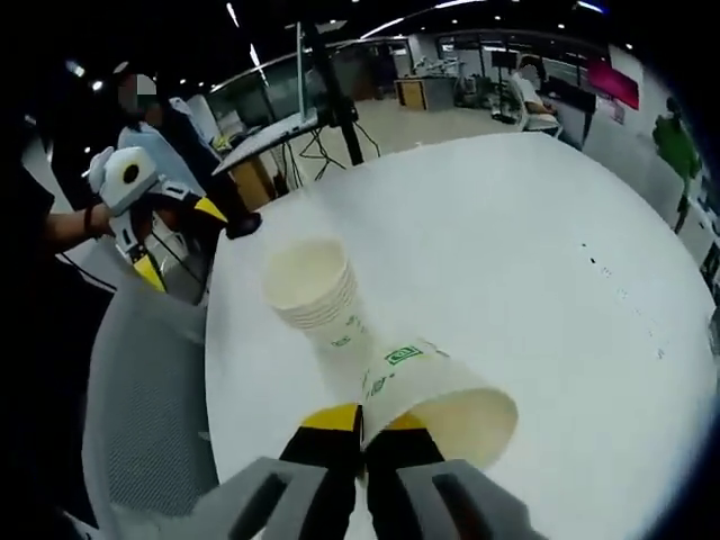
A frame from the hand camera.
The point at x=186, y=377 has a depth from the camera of 26.4 cm.
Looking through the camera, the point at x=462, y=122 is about 265.5 cm away.
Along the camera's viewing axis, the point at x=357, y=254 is 33.6 cm out.
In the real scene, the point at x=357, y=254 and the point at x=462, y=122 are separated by 371.4 cm, point to point.
